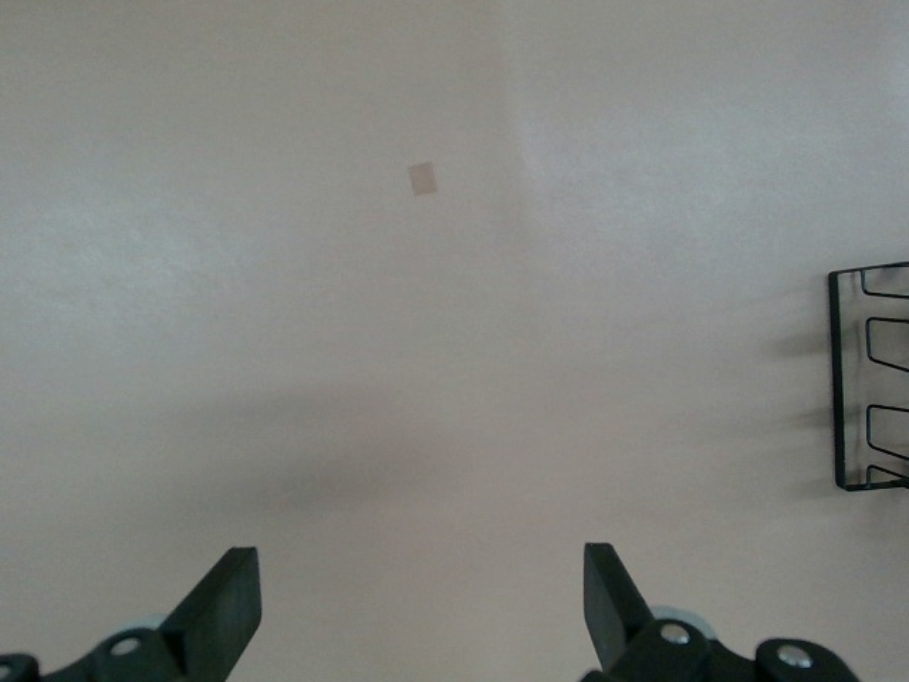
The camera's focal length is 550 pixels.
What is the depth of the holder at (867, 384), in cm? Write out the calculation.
Physical size ≈ 22.8 cm
Opposite edges: (867, 267), (867, 489)
Apparent size = 489 − 267 = 222 px
Distance from the camera = focal length × physical size ÷ apparent size = 550 × 22.8 ÷ 222 = 56.5 cm
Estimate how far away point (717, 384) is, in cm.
55.9
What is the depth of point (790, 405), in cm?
56.0
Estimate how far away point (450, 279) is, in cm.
55.3
